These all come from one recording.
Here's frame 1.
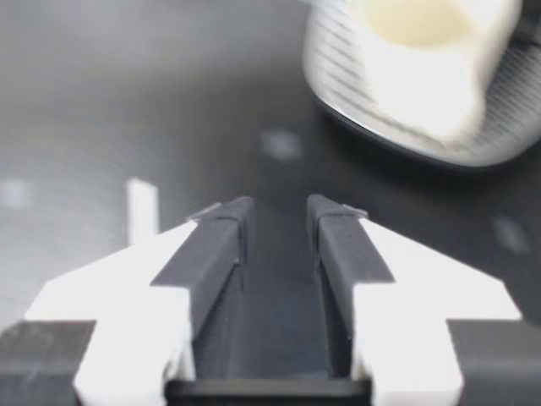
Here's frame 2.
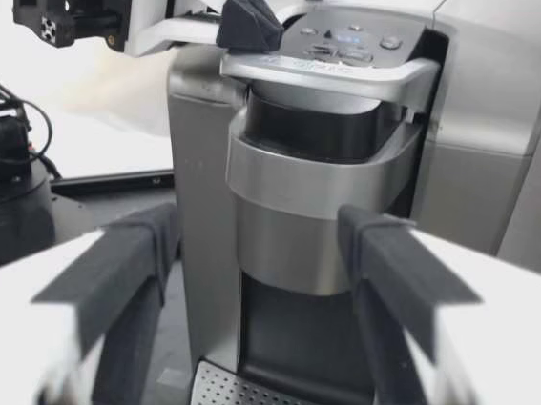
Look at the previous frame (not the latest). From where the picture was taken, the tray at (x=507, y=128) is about 13.1 in away.
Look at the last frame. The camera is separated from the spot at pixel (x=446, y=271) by 3.2 in.
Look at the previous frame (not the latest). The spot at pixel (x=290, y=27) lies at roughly 16.9 in from the camera.
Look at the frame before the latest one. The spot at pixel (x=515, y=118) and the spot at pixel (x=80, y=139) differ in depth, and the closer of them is the spot at pixel (x=515, y=118).
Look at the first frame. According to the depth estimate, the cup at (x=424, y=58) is 10.9 in from the camera.
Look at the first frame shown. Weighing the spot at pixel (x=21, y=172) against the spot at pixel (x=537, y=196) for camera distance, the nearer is the spot at pixel (x=537, y=196).
